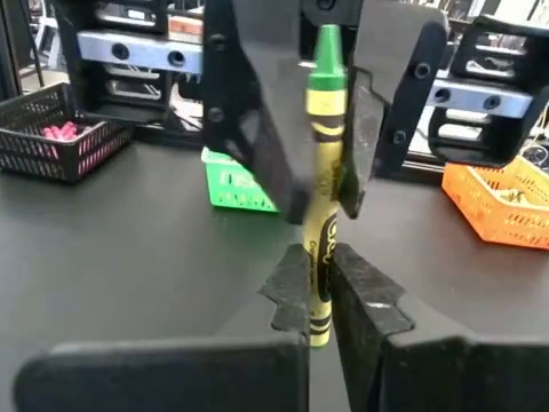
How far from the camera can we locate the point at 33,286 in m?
0.26

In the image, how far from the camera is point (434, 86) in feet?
0.44

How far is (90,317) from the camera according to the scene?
0.25m

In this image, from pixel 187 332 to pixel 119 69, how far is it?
0.17m

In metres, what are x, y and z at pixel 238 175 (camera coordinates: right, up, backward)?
(-0.034, 0.029, -0.356)

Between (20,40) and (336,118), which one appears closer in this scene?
(336,118)

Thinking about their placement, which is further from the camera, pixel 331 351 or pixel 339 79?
pixel 331 351

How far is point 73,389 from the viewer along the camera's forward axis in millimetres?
37

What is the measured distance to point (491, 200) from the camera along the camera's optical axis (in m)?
0.38

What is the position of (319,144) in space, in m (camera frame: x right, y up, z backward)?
(0.012, 0.016, -0.097)

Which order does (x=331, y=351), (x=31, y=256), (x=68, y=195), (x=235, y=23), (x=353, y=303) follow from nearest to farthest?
(x=353, y=303), (x=235, y=23), (x=331, y=351), (x=31, y=256), (x=68, y=195)

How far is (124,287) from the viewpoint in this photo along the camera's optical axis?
27.3 cm

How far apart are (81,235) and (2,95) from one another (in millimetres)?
280

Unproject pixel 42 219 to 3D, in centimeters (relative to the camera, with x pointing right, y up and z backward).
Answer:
(-20.2, -1.1, -32.7)

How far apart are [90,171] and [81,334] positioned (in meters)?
0.22

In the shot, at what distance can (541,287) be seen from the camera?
0.34 metres

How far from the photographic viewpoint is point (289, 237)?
0.36 metres

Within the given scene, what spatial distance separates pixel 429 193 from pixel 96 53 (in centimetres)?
44.9

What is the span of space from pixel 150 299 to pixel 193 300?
3.0 cm

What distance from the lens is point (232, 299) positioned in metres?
0.28

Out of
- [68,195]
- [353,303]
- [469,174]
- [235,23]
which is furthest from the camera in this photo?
[469,174]

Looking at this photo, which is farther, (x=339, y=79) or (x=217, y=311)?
(x=217, y=311)

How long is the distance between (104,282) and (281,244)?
15.2 cm
